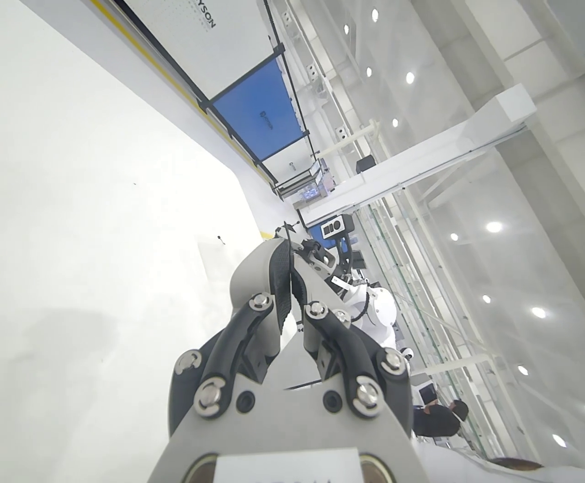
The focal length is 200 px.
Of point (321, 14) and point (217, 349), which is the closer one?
point (217, 349)

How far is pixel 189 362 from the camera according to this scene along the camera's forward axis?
0.072 meters

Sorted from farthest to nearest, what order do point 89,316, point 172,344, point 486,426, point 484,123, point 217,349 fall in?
point 486,426 > point 484,123 > point 172,344 > point 89,316 > point 217,349

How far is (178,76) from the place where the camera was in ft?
5.240

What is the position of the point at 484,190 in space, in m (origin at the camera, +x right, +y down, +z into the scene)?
(2.795, -0.802, 2.859)

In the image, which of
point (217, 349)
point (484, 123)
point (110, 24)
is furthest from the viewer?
point (484, 123)

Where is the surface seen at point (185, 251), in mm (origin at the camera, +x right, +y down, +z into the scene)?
(-171, 9, 346)

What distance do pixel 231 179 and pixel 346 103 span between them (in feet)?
15.757

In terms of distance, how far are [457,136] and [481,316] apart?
3166mm

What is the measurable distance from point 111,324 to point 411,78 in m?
4.589

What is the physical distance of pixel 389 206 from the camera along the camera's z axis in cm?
462.0

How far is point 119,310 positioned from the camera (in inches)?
8.71

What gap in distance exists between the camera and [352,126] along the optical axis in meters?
4.288

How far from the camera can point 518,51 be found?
79.45 inches

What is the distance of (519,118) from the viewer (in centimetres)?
191.1

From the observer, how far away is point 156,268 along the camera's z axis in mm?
283

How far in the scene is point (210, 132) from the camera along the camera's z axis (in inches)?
70.03

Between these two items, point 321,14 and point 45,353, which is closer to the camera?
point 45,353

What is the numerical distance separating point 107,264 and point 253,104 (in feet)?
6.851

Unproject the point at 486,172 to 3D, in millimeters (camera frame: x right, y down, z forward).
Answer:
(2711, -1004, 2741)

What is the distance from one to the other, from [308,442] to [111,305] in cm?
25.2

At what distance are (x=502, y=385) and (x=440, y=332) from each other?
1159 mm

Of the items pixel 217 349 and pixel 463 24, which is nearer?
pixel 217 349
